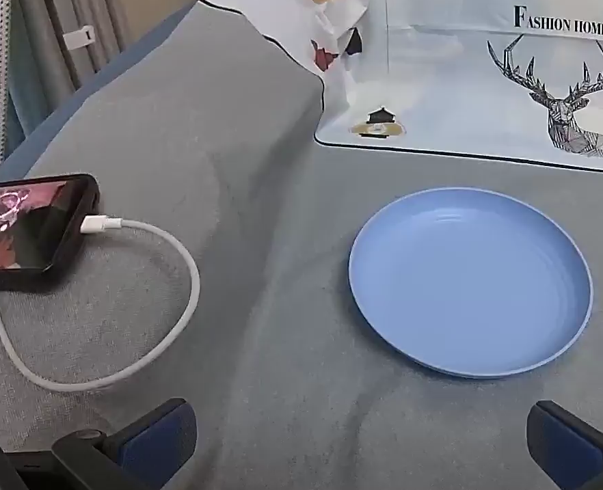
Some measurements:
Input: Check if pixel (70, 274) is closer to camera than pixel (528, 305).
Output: yep
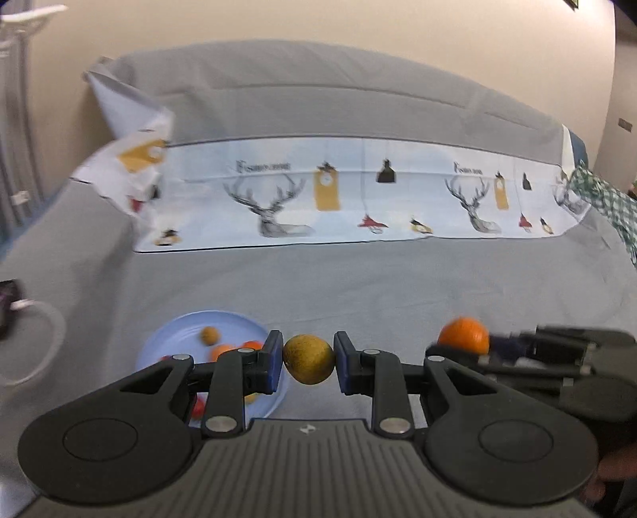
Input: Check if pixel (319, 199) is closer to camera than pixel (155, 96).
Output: nope
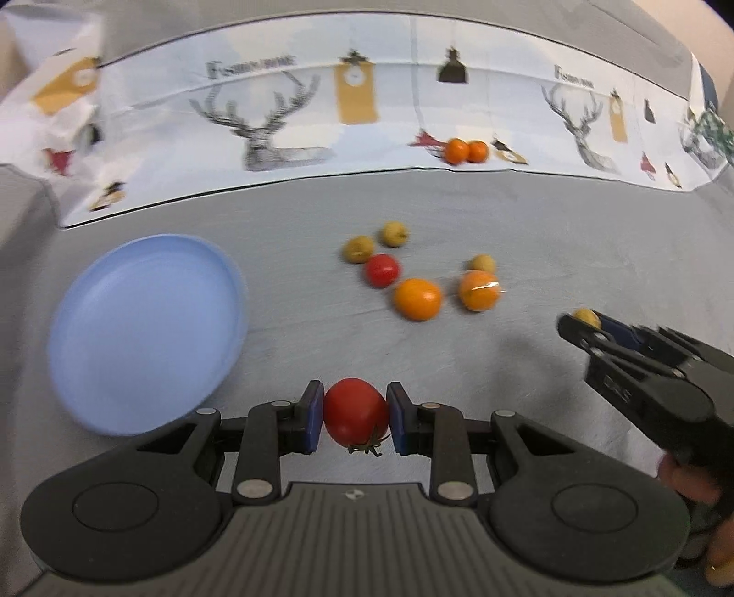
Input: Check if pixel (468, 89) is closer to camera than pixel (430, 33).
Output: nope
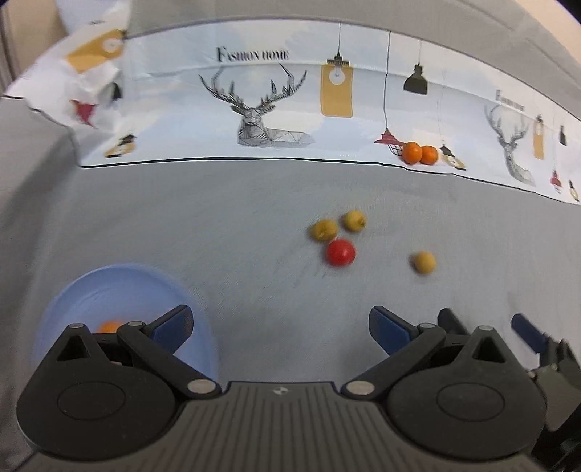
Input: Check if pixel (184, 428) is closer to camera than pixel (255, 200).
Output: yep
